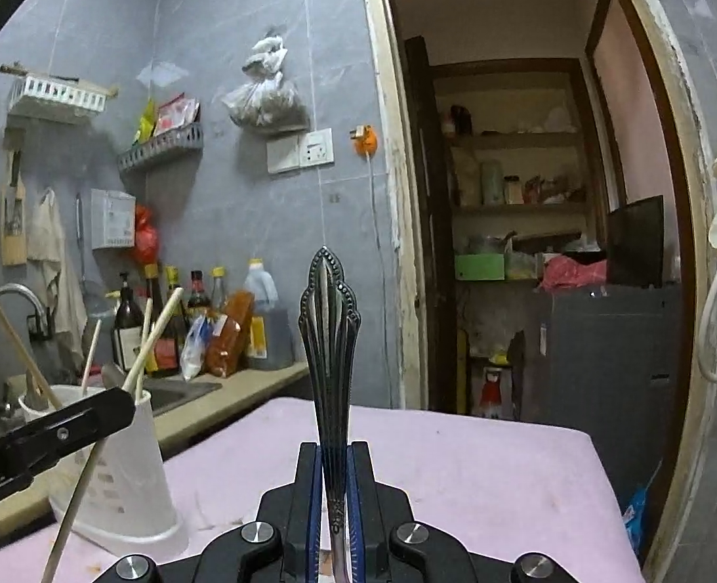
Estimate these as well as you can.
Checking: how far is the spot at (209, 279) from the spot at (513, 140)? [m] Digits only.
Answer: 1.72
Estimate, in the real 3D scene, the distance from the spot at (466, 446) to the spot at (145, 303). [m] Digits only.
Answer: 0.89
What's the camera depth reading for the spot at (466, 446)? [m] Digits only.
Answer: 0.43
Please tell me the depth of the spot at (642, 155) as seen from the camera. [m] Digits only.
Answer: 1.25
